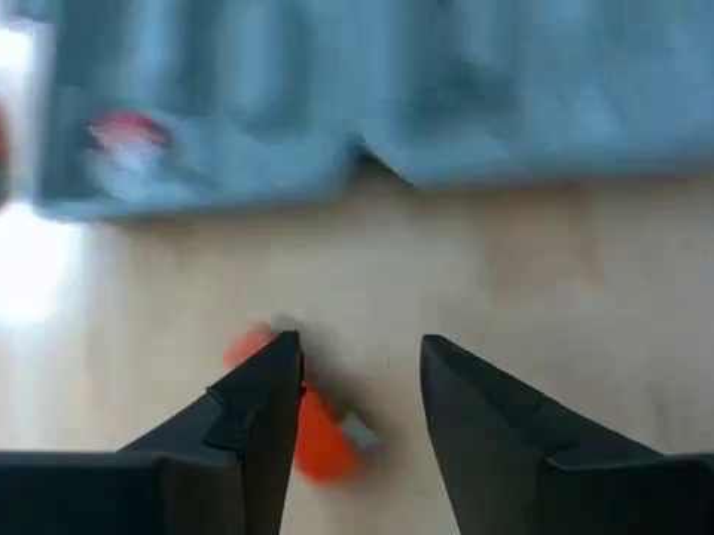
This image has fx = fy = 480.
Is the separation between the surface at (372, 464) and the camera under 63 millimetres?
No.

Compute the norm of the vector from the surface at (378, 193) to the surface at (690, 376). Give it in mm. Tell me briefly.
Roughly 91 millimetres.

How far apart are the surface at (134, 266) and the surface at (351, 314) in real space, point to point (mm)? Tell me briefly.
85 millimetres

What is the direct line distance between the surface at (567, 403) and the surface at (713, 286) (mm)? Tell me briefly.
approx 44 millimetres

